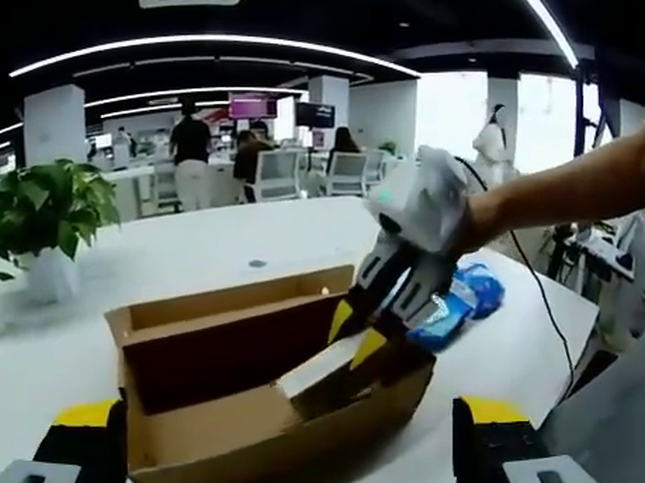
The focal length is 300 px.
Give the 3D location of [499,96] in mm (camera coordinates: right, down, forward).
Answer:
(3124, -2588, 4064)

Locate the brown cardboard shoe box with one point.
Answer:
(200, 447)

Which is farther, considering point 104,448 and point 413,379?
point 413,379

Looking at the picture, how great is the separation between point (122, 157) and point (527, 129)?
274.65 inches

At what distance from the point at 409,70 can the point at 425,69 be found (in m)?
0.342

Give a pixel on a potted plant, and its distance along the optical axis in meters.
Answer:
(42,219), 0.354 meters

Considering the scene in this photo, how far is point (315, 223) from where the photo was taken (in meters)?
0.963

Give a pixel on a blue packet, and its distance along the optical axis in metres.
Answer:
(460, 303), 0.467 metres

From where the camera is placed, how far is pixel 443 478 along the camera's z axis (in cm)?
20.8

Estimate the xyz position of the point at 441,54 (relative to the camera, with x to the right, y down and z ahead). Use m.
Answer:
(2.168, -3.328, 4.178)

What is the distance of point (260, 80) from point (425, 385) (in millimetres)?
7431

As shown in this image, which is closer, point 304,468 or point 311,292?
point 304,468

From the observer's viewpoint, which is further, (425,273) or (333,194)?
(333,194)

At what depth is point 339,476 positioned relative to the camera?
0.711 feet

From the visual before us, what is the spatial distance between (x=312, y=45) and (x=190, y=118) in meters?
2.835

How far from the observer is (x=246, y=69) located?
5700mm

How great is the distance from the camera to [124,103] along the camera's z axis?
4908 mm

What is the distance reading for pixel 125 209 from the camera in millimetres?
2618

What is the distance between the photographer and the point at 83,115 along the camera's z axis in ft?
12.828

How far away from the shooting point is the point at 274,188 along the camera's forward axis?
2.895 m
